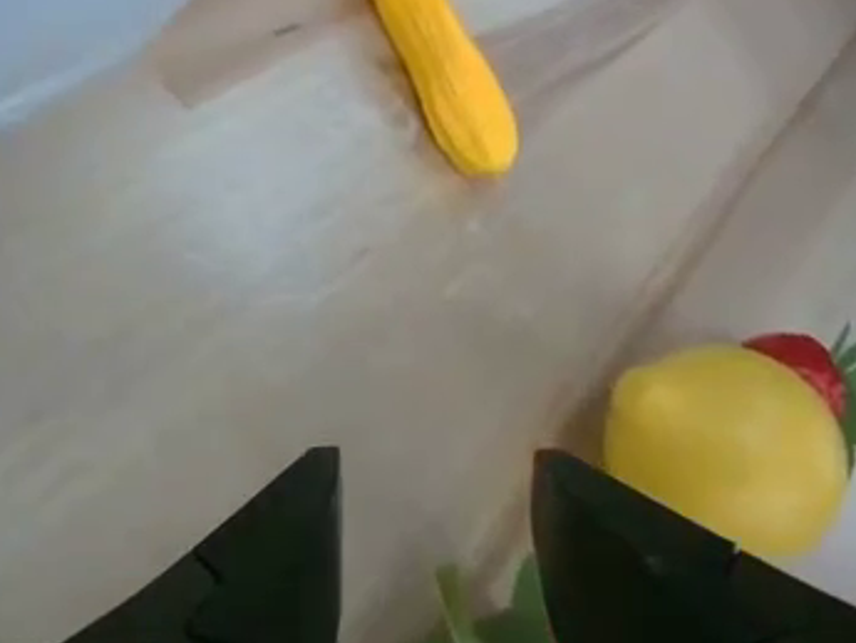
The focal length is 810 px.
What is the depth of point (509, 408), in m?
0.168
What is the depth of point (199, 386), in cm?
13.5
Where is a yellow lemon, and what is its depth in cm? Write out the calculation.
Position in the image: (723, 433)
Edge pixels: (620, 378), (842, 500)
Size in the image = √((842 − 620)² + (500 − 378)²) = 253 px
True size ≈ 4.9 cm
Distance from the camera = focal length × true size ÷ size in the image = 810 × 4.9 ÷ 253 = 15.7 cm
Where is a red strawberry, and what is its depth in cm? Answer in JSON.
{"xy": [795, 343], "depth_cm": 18.7}
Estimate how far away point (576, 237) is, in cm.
19.6
